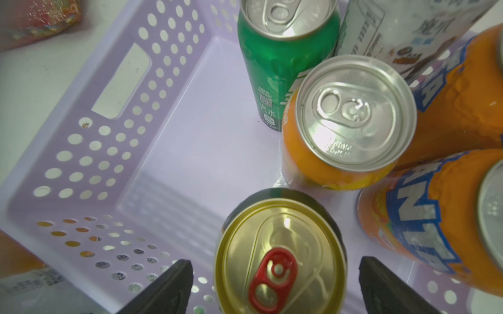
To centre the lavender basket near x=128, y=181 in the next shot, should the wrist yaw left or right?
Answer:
Left.
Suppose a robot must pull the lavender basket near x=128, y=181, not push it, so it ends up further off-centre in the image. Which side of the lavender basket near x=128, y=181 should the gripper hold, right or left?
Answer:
Left.
